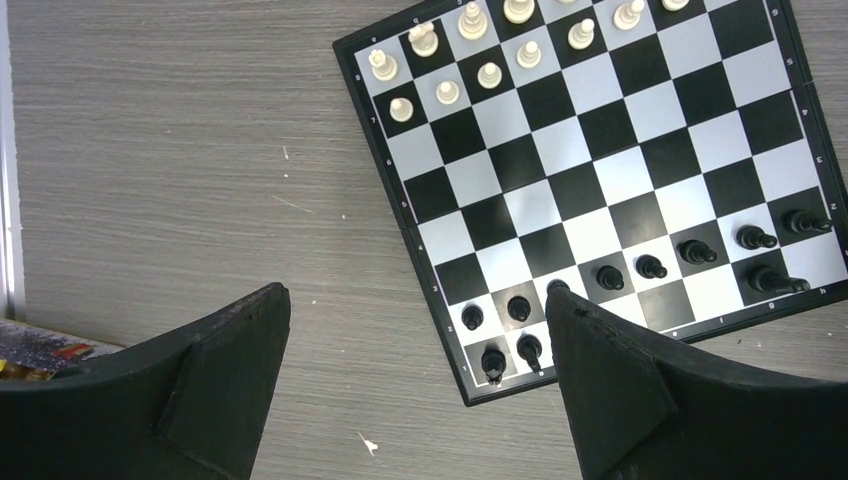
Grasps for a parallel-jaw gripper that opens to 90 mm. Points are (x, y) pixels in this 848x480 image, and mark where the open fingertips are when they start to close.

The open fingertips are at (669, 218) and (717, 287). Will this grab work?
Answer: Yes

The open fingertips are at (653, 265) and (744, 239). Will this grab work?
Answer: No

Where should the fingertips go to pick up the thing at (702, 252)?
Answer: [[675, 263], [720, 244]]

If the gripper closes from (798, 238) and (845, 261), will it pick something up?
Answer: No

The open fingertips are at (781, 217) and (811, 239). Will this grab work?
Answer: Yes

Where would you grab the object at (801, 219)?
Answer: [[784, 204], [821, 239]]

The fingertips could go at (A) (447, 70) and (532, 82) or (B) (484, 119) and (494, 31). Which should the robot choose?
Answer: B

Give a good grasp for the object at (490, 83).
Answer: [[488, 102], [490, 49]]

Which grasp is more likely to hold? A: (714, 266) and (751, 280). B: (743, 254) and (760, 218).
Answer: B

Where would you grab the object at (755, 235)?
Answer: [[741, 261], [766, 212]]

